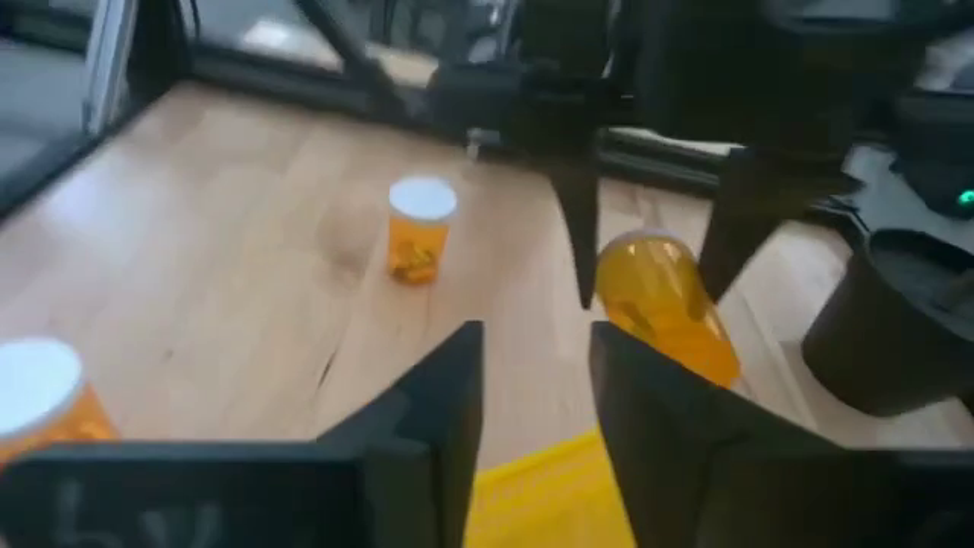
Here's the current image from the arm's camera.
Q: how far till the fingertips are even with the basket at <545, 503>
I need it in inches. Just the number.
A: 3.8
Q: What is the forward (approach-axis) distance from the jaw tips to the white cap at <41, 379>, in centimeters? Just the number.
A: 7.0
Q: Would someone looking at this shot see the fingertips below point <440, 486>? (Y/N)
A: N
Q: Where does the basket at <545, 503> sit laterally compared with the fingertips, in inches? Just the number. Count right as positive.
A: 0.8
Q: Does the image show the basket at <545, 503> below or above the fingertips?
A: below
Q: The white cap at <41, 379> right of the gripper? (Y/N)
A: N
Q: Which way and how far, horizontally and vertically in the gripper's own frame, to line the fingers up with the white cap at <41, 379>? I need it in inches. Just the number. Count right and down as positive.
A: [-7.3, 2.0]
